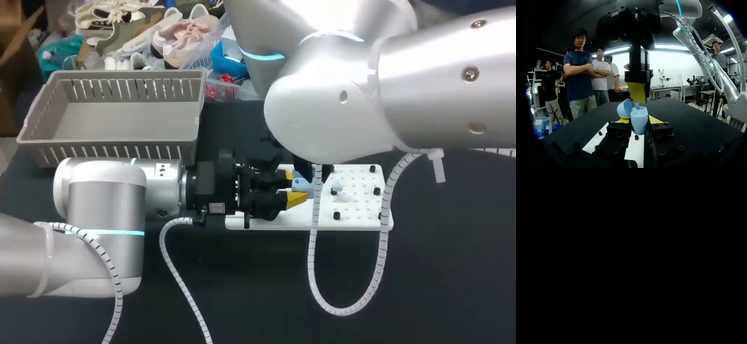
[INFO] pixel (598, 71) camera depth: 109.3 cm
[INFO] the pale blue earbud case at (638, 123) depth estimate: 9.3 cm
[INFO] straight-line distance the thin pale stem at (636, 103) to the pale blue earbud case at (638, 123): 3.2 cm
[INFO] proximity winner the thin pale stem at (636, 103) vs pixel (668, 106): the thin pale stem at (636, 103)
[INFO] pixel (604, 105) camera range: 60.3 cm
